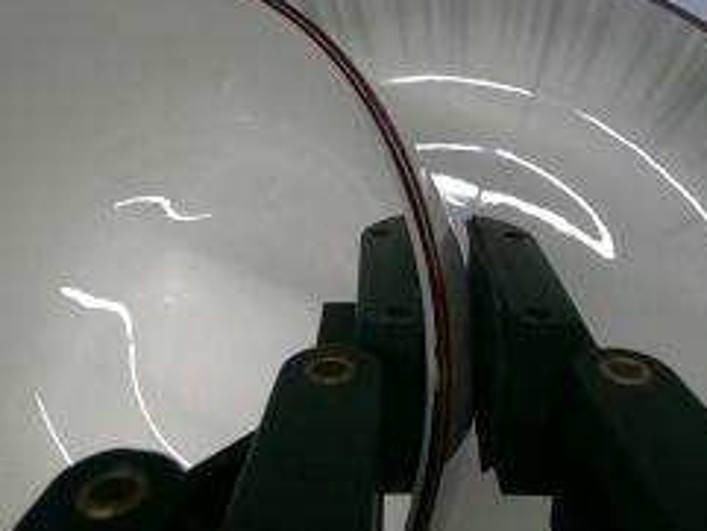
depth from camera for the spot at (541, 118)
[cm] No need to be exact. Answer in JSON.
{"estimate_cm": 15}
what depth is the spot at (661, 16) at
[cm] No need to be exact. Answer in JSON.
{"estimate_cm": 13}
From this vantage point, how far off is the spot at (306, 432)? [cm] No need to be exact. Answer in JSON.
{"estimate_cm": 6}
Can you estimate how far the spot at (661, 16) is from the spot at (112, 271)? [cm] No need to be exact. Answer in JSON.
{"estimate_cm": 15}
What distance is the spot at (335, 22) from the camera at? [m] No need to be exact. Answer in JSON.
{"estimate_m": 0.16}
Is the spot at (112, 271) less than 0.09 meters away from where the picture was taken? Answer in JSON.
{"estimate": false}
